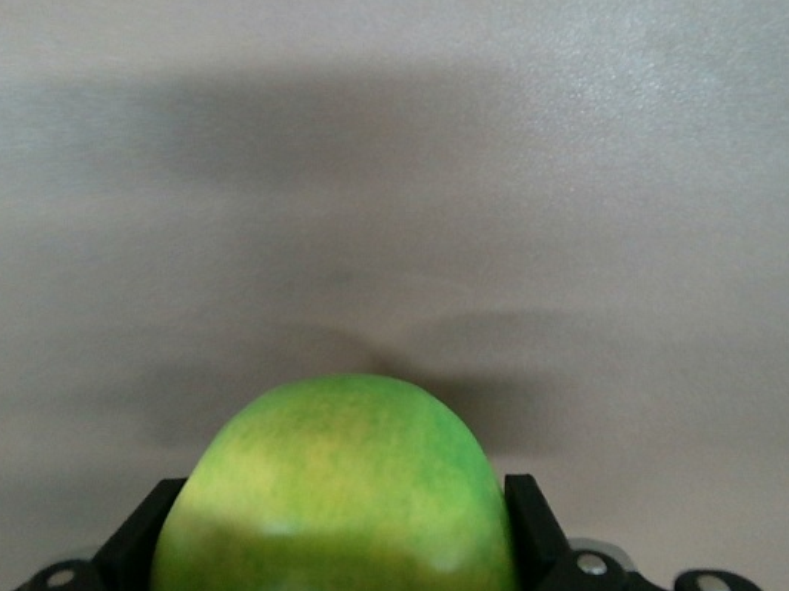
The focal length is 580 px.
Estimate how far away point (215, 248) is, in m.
0.175
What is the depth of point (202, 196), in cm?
17.1
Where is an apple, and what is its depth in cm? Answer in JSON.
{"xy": [341, 508], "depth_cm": 10.9}
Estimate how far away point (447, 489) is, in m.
0.116
